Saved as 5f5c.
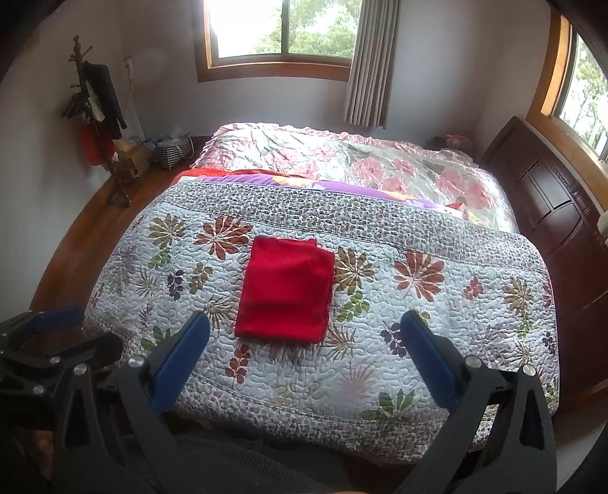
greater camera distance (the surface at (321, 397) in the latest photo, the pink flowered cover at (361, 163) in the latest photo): the pink flowered cover at (361, 163) in the latest photo
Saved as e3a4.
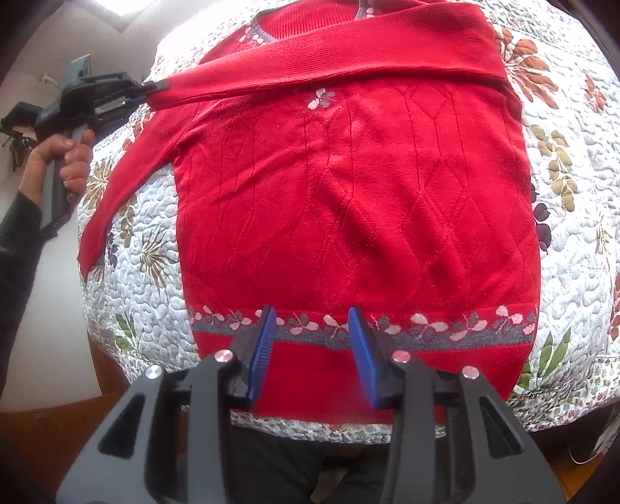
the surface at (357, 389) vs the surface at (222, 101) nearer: the surface at (357, 389)
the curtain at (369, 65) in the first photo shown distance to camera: 128.3 cm
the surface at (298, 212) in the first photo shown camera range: 68.0 cm
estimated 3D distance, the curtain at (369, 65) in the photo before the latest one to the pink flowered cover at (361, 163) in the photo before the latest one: 90.3 cm
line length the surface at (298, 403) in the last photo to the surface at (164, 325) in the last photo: 21.5 cm
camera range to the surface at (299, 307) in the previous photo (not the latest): 52.7 cm
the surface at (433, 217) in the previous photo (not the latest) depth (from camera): 63.9 cm
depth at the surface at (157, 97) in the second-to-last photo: 159.9 cm
